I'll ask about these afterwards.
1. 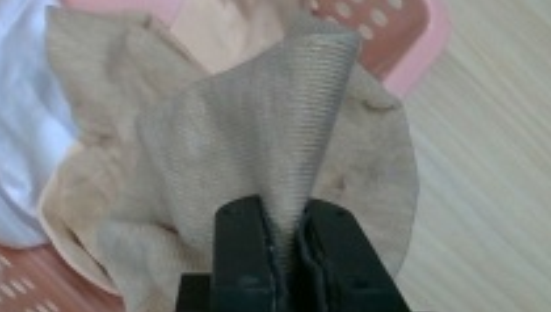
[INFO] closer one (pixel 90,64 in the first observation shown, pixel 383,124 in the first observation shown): pixel 383,124 in the first observation shown
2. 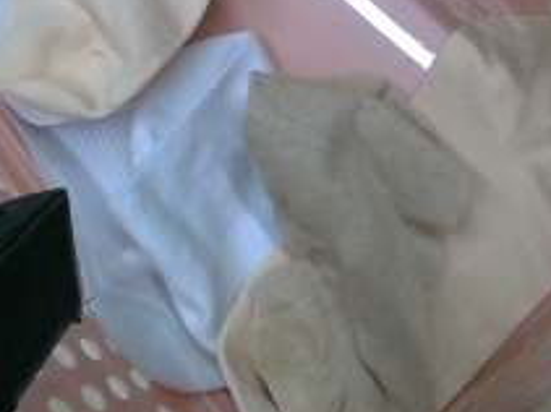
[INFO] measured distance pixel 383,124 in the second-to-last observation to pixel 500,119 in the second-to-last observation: 20 centimeters
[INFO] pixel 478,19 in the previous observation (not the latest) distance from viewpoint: 34 centimeters
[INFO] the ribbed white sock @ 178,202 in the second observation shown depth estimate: 19 centimeters
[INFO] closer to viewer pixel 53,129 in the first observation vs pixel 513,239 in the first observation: pixel 53,129 in the first observation
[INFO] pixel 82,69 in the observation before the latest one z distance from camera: 25 centimeters
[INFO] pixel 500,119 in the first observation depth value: 33 centimeters
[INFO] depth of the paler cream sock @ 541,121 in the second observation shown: 20 centimeters
